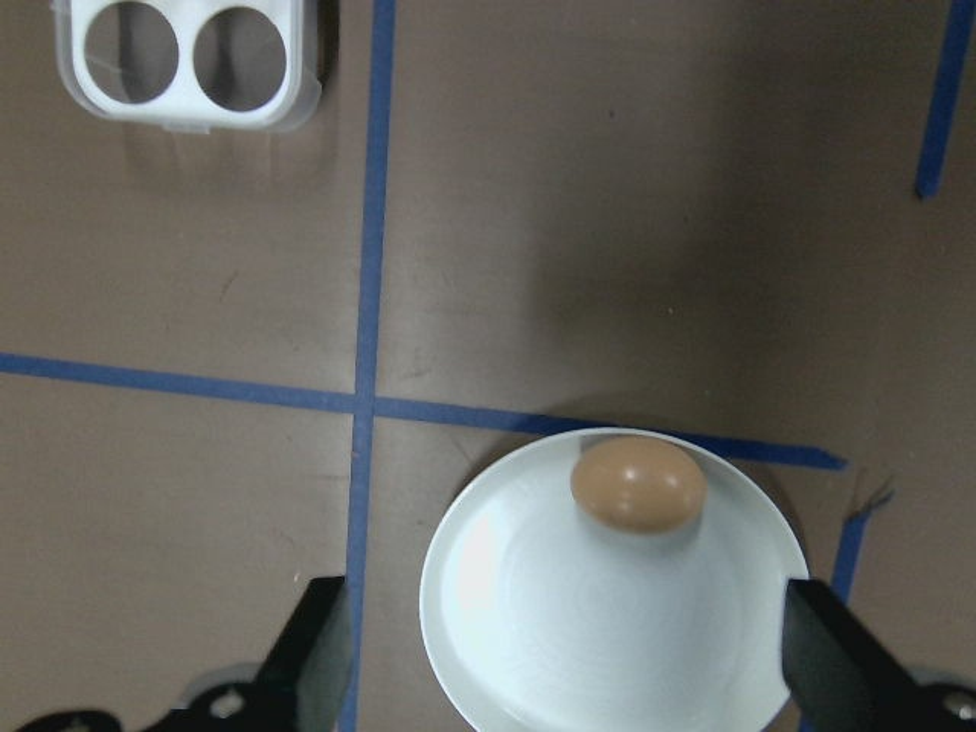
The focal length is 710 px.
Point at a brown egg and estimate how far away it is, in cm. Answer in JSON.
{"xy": [638, 484], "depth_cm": 30.2}
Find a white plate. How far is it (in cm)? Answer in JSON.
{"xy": [565, 624], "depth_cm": 35.5}
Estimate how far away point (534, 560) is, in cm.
34.9
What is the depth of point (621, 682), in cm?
35.8
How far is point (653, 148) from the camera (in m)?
0.306
